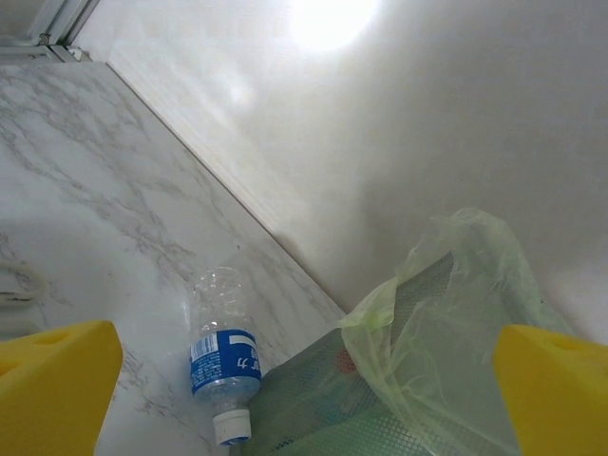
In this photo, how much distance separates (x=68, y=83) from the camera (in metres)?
0.462

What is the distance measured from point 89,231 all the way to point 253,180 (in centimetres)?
28.1

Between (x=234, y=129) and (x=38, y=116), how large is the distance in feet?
0.821

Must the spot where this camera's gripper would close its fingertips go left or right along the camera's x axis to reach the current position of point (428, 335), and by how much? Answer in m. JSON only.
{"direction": "right", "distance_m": 0.075}

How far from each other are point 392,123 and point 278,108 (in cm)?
16.5

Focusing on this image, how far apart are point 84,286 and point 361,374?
0.249 metres

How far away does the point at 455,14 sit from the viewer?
0.450 metres

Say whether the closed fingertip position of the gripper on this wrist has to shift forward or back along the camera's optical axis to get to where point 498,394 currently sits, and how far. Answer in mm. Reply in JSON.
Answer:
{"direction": "forward", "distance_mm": 96}

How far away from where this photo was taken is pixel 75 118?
1.430 feet

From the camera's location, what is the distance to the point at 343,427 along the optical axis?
10.58 inches

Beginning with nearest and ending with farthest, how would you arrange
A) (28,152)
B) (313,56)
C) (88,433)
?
(88,433), (28,152), (313,56)

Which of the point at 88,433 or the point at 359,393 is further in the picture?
the point at 359,393

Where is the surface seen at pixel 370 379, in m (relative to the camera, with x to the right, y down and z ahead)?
(0.047, 0.106, 0.256)

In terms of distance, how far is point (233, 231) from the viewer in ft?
1.812

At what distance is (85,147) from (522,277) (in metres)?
0.445

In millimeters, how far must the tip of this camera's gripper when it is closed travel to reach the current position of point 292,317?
457

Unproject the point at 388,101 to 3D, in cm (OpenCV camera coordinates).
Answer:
(11.7, -17.2, 50.9)

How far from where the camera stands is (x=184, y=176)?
0.537 metres

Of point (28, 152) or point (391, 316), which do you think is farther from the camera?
point (28, 152)

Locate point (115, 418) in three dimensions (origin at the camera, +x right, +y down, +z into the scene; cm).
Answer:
(-14.4, 14.8, 28.4)

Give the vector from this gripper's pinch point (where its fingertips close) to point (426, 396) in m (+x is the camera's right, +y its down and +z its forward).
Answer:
(0.073, 0.072, 0.125)

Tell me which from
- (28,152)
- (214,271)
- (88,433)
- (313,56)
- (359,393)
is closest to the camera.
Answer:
(88,433)

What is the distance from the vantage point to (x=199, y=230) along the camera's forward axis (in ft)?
1.613

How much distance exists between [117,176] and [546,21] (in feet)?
1.768

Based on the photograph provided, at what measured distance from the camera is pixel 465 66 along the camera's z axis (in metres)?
0.473

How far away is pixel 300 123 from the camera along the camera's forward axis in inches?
21.45

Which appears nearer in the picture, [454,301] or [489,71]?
[454,301]
